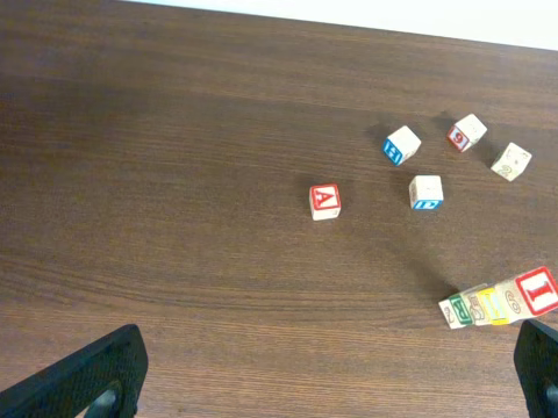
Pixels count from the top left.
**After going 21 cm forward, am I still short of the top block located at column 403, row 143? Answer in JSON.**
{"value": true}

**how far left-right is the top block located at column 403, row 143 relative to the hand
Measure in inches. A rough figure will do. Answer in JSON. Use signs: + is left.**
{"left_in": -3}

